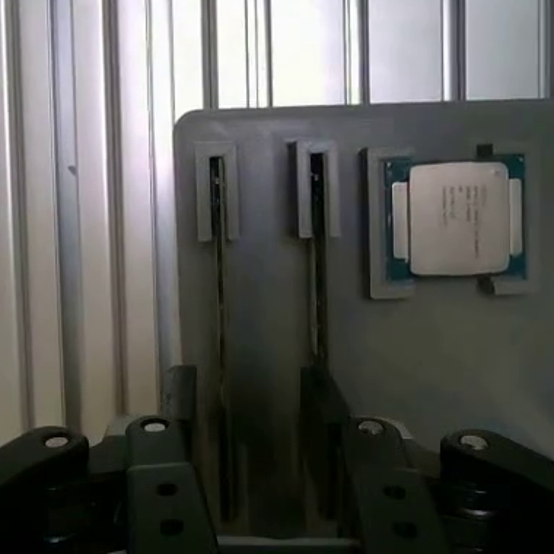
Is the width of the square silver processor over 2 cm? yes
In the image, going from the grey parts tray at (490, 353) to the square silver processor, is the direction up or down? up
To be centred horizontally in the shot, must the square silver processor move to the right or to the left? left
